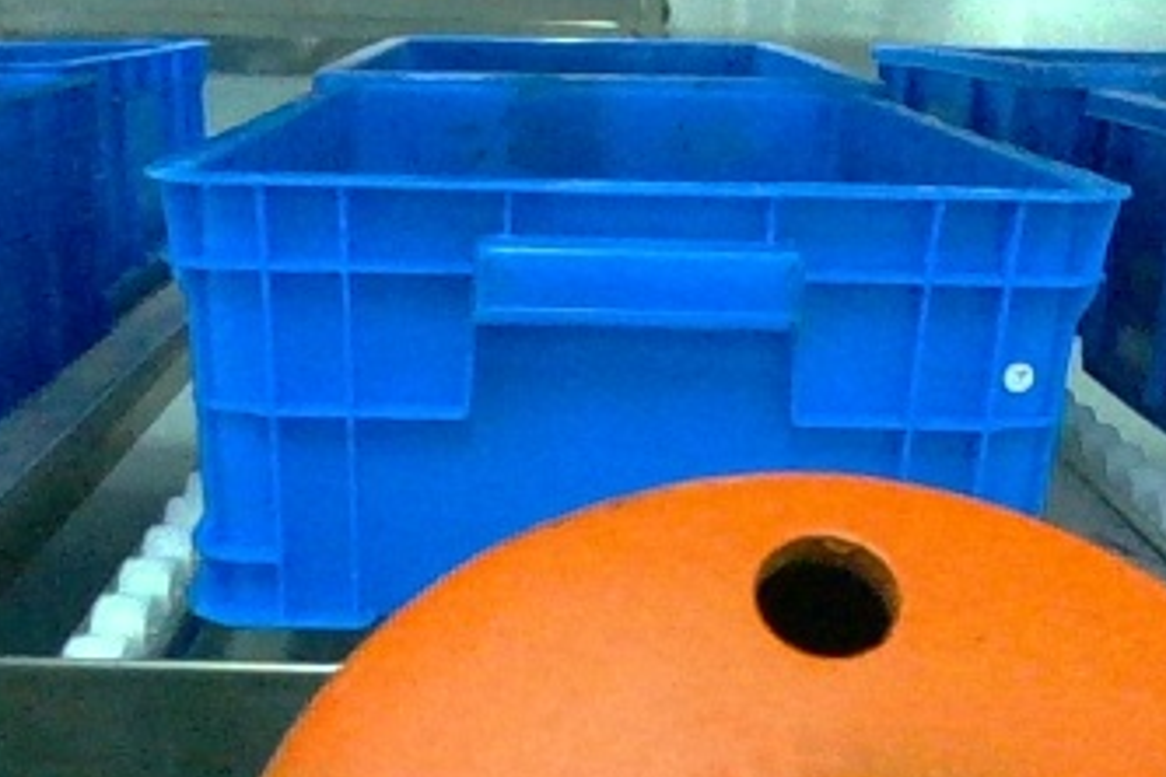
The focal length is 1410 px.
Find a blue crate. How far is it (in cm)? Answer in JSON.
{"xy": [491, 306], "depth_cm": 44.3}
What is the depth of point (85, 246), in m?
0.848
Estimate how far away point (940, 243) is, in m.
0.446
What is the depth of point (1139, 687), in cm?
7.6
